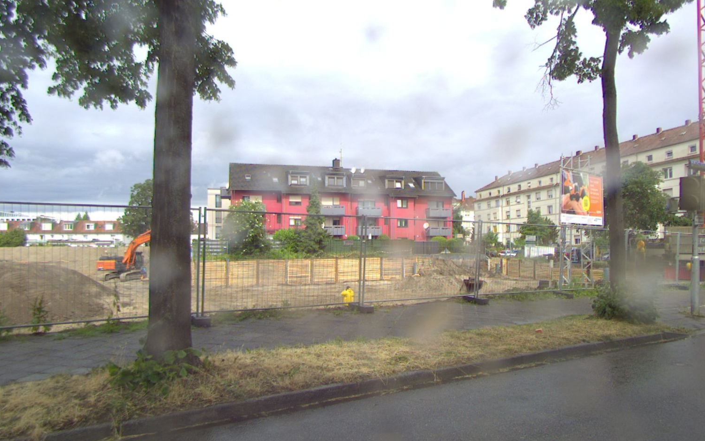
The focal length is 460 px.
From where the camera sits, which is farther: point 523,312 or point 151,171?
point 523,312

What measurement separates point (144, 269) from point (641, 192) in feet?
175

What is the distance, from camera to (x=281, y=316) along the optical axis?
8.65 m

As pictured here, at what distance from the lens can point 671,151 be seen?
69949 mm

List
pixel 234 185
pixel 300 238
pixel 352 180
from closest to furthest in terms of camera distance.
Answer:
pixel 300 238 < pixel 234 185 < pixel 352 180

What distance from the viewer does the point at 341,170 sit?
2636 inches

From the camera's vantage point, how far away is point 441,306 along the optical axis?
10347mm

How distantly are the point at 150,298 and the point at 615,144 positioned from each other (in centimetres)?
902

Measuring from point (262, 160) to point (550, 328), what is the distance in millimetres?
64774

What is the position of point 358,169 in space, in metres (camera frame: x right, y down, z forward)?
(0.84, -7.74, 73.43)

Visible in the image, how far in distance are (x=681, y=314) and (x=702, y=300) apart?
114 inches

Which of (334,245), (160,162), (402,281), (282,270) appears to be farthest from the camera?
(334,245)

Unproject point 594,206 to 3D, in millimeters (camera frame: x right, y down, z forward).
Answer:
(9914, -520, 19477)

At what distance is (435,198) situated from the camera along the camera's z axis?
238 ft

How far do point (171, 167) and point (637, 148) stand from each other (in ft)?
280

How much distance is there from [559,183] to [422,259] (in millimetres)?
39536

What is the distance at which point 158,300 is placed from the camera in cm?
444

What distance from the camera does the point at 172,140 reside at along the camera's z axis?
183 inches

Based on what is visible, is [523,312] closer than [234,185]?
Yes

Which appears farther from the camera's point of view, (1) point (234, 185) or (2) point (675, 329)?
(1) point (234, 185)

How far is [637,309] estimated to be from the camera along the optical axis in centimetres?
883

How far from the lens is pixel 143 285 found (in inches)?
179

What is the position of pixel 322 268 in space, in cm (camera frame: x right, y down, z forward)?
(-328, 491, 4866)
